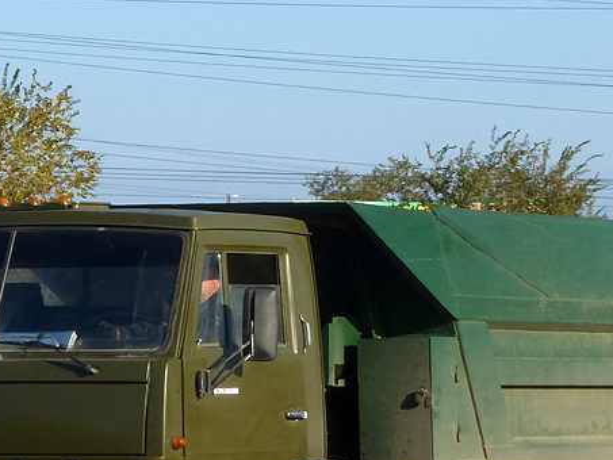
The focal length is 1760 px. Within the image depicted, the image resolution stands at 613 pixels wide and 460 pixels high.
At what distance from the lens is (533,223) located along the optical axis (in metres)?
11.1

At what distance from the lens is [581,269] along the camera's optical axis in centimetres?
1136

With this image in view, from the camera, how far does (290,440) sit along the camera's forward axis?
942cm

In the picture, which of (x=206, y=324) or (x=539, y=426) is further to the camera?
(x=539, y=426)

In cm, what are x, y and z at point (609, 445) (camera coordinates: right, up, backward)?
(198, -141, -1152)

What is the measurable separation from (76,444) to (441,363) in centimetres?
241

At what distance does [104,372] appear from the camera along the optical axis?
8656 millimetres

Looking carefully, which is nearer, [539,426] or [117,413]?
[117,413]

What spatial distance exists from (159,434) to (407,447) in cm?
194

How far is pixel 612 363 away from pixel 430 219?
2.04 metres

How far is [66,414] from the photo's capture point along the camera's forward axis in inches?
340

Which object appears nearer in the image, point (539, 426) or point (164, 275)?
point (164, 275)

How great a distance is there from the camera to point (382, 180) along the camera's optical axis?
3591 cm

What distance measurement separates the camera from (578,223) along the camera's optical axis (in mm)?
11376

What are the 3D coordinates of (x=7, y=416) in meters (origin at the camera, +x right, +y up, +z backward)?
(-1.49, -0.93, -8.73)

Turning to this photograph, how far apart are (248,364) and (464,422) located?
170 cm

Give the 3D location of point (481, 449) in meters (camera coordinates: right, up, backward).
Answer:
(1.03, -1.29, -10.35)

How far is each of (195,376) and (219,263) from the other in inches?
28.3

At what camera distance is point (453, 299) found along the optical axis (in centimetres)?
1023

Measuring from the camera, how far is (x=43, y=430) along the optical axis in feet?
28.4

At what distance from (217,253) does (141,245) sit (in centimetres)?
41
